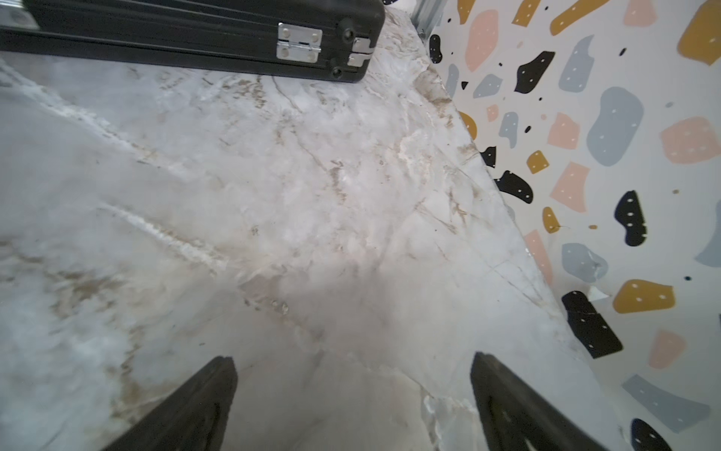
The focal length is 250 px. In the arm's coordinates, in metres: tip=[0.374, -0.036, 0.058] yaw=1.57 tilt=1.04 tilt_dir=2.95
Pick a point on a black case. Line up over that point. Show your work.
Black case: at (256, 36)
Going straight down, the gripper lands at: (330, 374)
Gap right in the image ~ -0.074 m
Gap up in the image ~ 0.191 m
Image right, in the arm's axes = (cos(yaw), sin(yaw)) = (cos(1.57), sin(1.57)) = (0.001, 1.000)
Image up, in the arm's axes = (-sin(yaw), cos(yaw)) = (-1.000, 0.001)
Move = gap right * image right + gap up * image up = -0.074 * (0.001, 1.000) + 0.191 * (-1.000, 0.001) = (-0.191, -0.074) m
Target = tip + move = (0.374, -0.036) + (-0.191, -0.074) = (0.183, -0.110) m
Distance to move = sqrt((-0.191)**2 + (-0.074)**2) = 0.205 m
Already lined up (within 0.02 m)? 0.205 >= 0.02, so no
